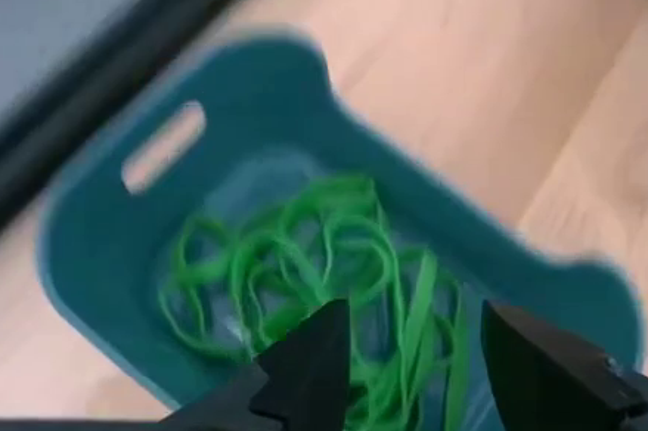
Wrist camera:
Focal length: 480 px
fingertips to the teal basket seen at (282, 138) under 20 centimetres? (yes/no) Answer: Yes
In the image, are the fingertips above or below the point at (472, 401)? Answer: Above
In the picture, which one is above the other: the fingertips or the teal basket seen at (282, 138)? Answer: The teal basket seen at (282, 138)
